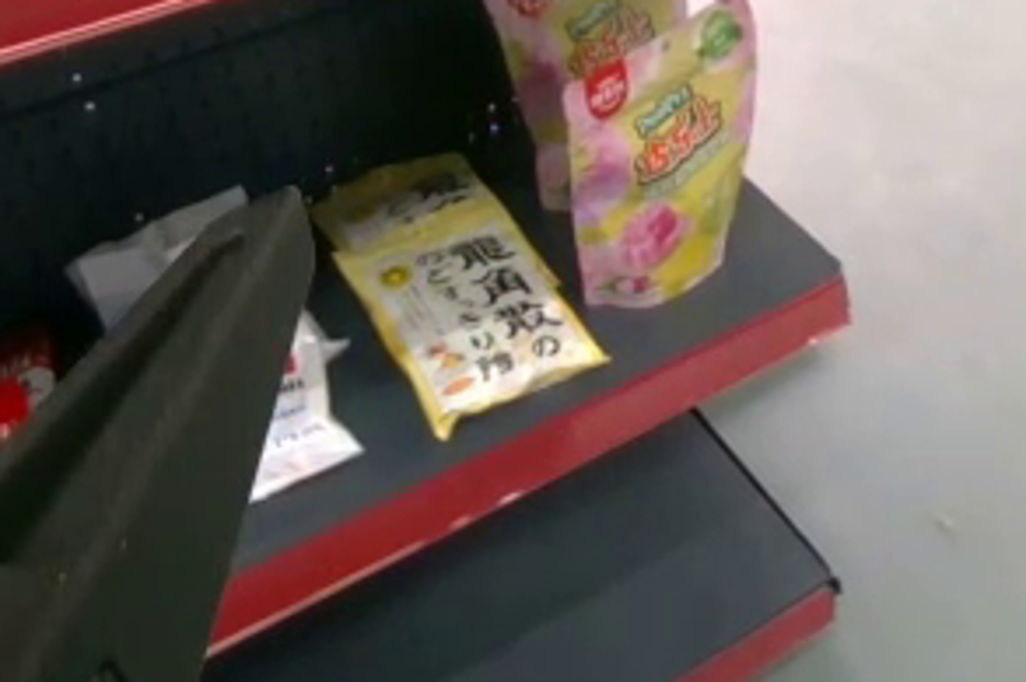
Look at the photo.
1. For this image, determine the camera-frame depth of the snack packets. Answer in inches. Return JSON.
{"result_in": 32.9}
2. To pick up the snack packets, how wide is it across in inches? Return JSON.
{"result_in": 5.0}
